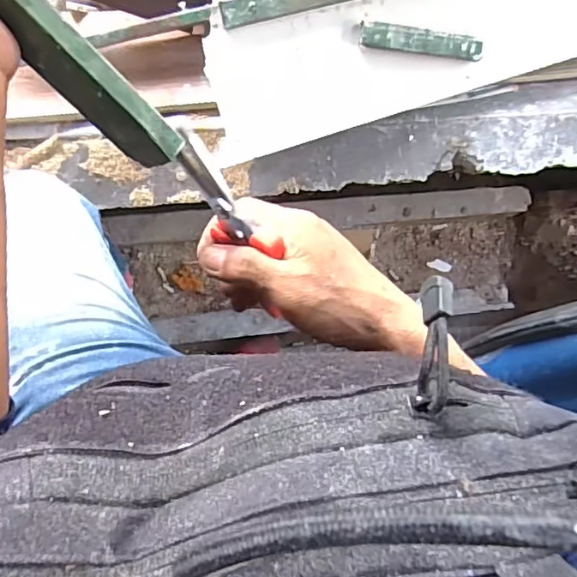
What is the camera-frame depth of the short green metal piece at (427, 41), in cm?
84.0
